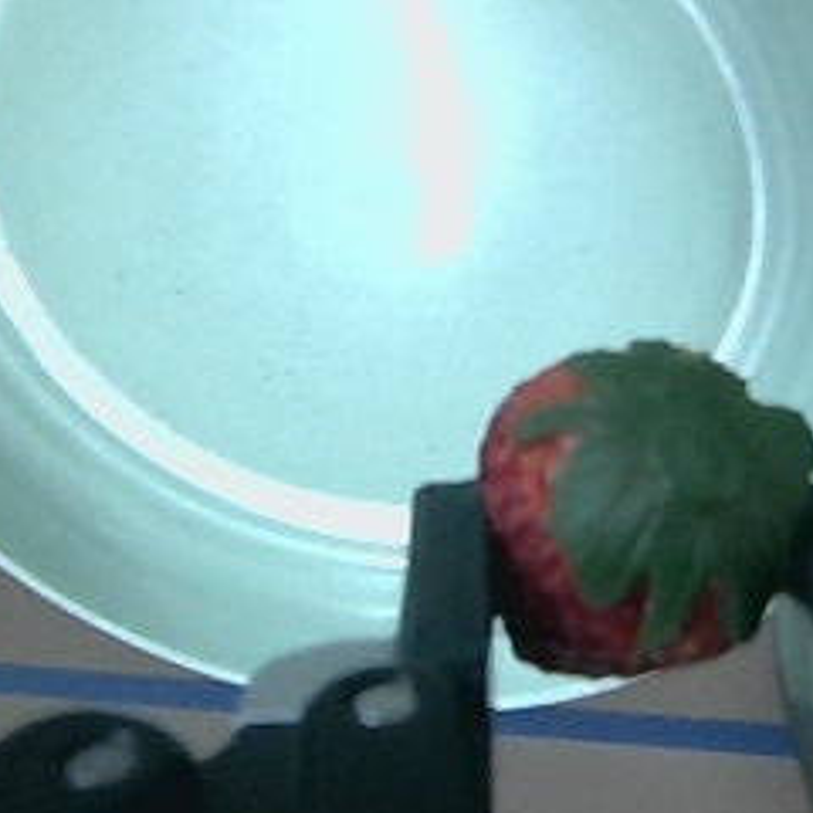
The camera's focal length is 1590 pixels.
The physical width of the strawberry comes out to 2.8 cm.
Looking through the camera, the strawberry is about 13.3 cm away.
